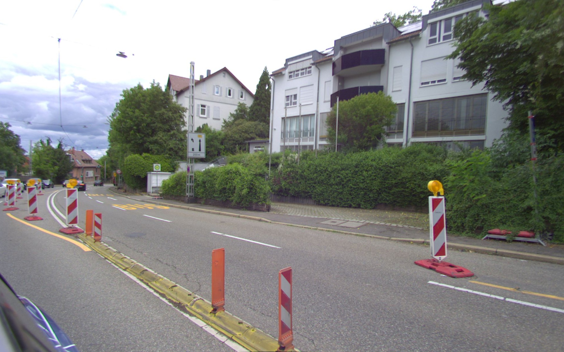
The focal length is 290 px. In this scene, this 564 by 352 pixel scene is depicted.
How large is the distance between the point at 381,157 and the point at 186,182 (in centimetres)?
1314

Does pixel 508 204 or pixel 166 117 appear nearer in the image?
pixel 508 204

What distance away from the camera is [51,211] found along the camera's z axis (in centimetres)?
1467

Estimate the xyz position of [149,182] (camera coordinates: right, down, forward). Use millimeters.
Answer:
(-13160, 761, 30139)

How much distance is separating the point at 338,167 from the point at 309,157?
3223 millimetres

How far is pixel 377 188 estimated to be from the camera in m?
14.9

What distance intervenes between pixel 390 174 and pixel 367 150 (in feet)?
12.7

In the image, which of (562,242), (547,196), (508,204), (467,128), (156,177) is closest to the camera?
(562,242)

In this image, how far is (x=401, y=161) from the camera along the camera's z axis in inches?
570

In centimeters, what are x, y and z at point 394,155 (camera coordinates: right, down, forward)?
(597, -99, 1503)

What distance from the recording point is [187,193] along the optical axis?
20378 mm

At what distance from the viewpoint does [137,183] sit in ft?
103

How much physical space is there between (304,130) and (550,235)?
76.5 feet

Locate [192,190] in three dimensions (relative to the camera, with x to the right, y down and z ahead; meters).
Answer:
(-5.79, 1.04, 20.04)

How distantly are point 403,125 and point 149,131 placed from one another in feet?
97.3

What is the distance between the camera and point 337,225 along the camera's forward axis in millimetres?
10128

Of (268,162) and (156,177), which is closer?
(268,162)

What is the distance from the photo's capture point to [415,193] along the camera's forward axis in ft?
44.8

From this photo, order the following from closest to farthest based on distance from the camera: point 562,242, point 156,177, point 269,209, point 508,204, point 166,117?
point 562,242
point 508,204
point 269,209
point 156,177
point 166,117

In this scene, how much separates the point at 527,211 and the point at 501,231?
862 mm

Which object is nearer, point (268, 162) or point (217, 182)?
point (217, 182)

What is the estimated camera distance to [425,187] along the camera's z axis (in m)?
13.2

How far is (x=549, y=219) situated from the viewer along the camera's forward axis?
6.84 m
